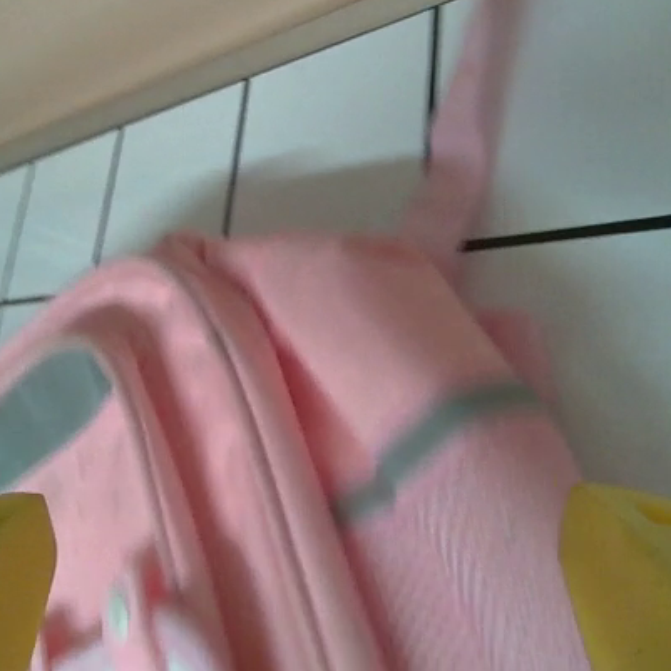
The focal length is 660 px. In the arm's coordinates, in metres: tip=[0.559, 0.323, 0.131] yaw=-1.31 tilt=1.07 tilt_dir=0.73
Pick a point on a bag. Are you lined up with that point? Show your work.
Bag: pixel (298, 464)
Spot straight below the gripper: (579, 549)
Gap right in the picture: about -0.051 m
Gap up in the picture: about 0.022 m
Picture right, in the arm's axes = (cos(yaw), sin(yaw)) = (cos(-1.31), sin(-1.31)) = (0.258, -0.966)
Picture up, in the arm's axes = (-sin(yaw), cos(yaw)) = (0.966, 0.258)
Move = gap right * picture right + gap up * picture up = -0.051 * (0.258, -0.966) + 0.022 * (0.966, 0.258) = (0.008, 0.055) m
Target = tip + move = (0.559, 0.323) + (0.008, 0.055) = (0.567, 0.378) m
Length of the move = sqrt(0.008^2 + 0.055^2) = 0.056 m
Lined up (within 0.02 m)? 0.056 >= 0.02, so no
